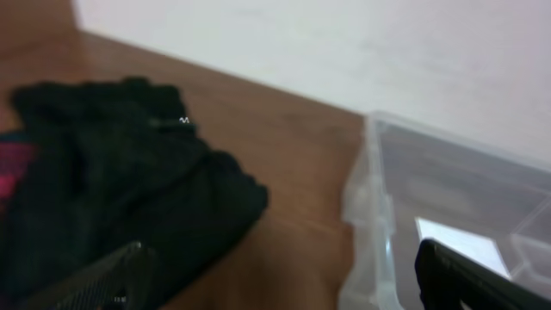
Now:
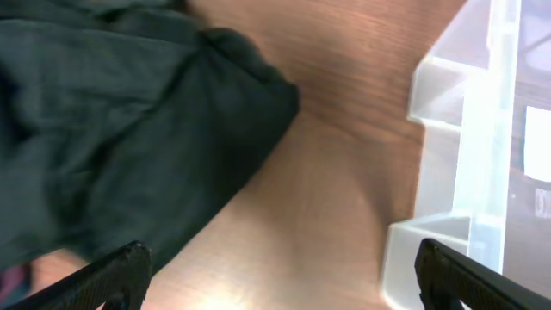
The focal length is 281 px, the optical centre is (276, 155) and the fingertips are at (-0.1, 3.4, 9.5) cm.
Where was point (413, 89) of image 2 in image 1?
[343, 201]
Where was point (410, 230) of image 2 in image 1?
[351, 295]
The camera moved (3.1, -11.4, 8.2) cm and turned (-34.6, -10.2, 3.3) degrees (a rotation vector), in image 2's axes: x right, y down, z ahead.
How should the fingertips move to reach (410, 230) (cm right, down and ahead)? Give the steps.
Same point in image 1: (351, 295)
Lens distortion: small
With the camera's turn undone = (351, 295) rotated by (34.6, 10.2, -3.3) degrees = (402, 112)
Disparity in y = 112 - 230 = -118 px
Pixels from centre = 112 - 155 = -43 px
Depth = (focal length * move down - pixels from centre * move ahead) / disparity = (281 * (-11.4) - (-43) * 8.2) / (-118) = (-3203.4 - (-352.6)) / (-118) = -2850.8 / (-118) = 24.2 cm
Right of the camera = (x - centre x) * depth / focal length = (410 - 276) * 24.2 / 281 = 11.5 cm
Down from the camera = (y - centre y) * depth / focal length = (230 - 155) * 24.2 / 281 = 6.5 cm
Offset = (right, down, depth) - fingertips = (11.5, 6.5, 24.2) - (-0.1, 3.4, 9.5) = (11.6, 3.1, 14.7) cm
Between the fingers? no
